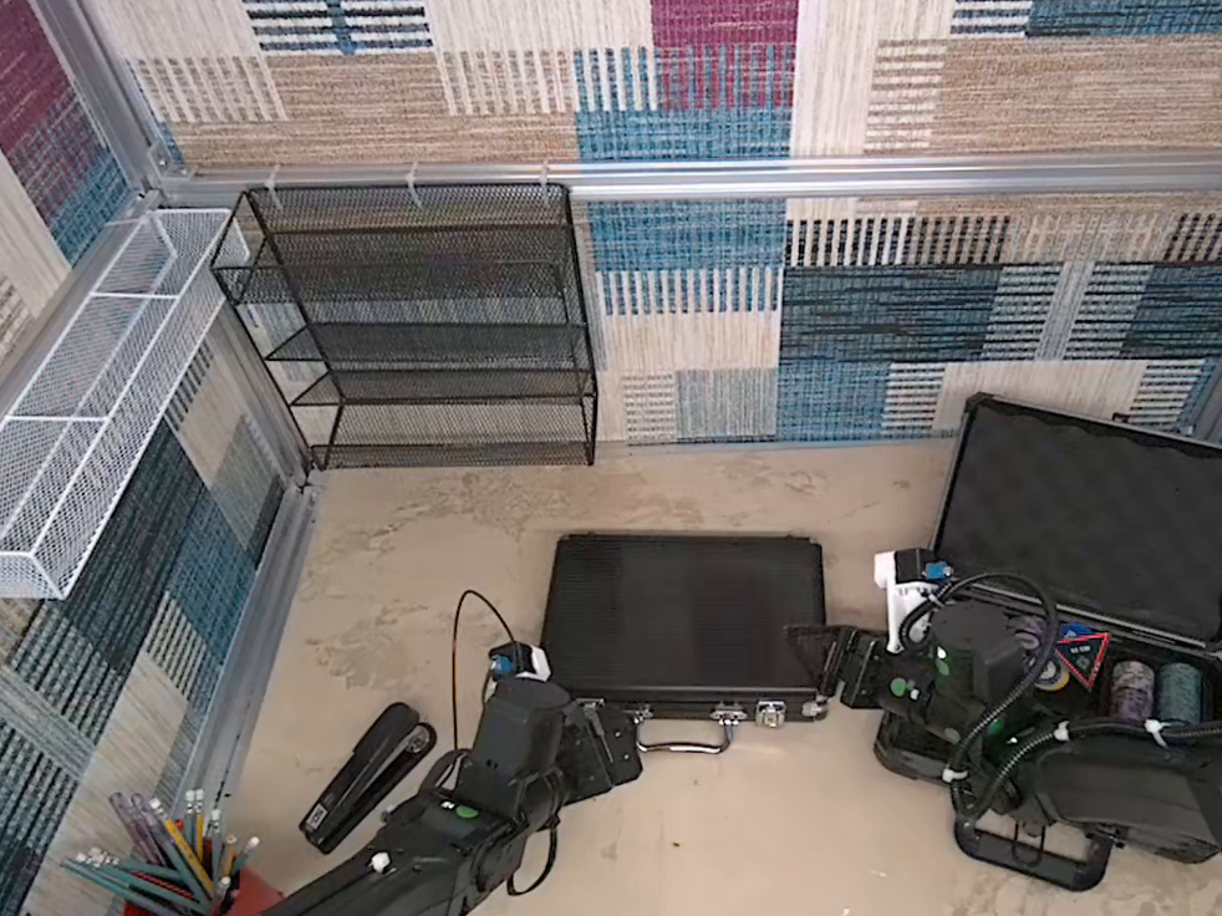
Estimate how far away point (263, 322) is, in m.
1.102
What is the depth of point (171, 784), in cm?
97.6
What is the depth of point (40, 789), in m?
0.796
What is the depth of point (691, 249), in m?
1.050
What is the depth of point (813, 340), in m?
1.152
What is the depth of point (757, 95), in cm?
91.1
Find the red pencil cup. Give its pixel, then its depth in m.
(164, 848), 0.771 m
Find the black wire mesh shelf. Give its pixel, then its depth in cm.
(403, 324), 111.8 cm
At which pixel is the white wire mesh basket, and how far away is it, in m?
(26, 512), 0.719 m
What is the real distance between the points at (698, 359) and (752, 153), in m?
0.274
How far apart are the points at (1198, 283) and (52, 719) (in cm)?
124.7
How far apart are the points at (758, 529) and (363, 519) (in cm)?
49.1
